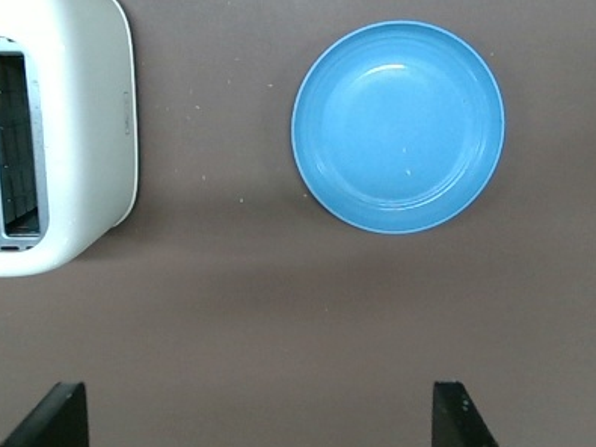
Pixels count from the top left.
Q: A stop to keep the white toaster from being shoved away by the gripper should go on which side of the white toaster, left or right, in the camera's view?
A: left
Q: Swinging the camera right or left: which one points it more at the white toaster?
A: left
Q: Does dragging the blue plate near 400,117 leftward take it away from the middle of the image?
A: no
